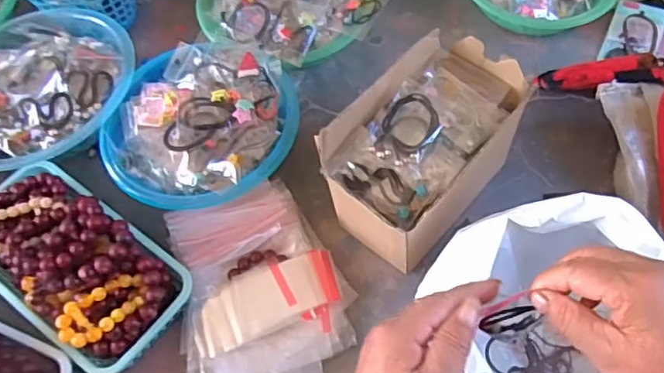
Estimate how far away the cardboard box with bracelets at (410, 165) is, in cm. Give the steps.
Opposite edges: (512, 60), (354, 237)
Physical span: about 26.2 cm
Span in pixels = sqrt((512 - 354)^2 + (237 - 60)^2) = 237 px
Focal length: about 560 px
Depth = focal length * physical span / span in pixels = 560 * 26.2 / 237 = 61.9 cm
